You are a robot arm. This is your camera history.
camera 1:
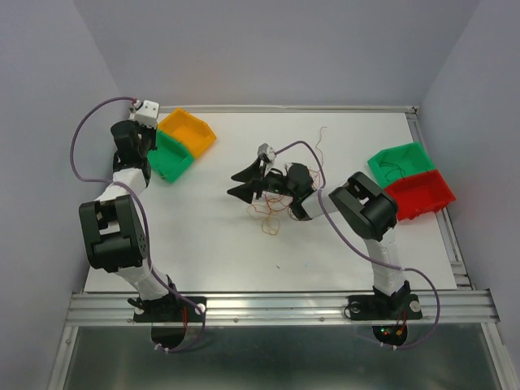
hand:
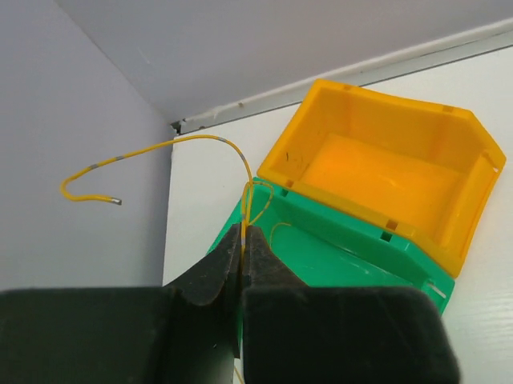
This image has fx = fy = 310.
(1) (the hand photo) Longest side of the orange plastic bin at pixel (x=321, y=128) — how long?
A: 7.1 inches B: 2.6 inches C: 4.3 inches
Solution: A
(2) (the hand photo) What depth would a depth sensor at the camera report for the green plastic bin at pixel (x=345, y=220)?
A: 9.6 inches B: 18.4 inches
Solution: A
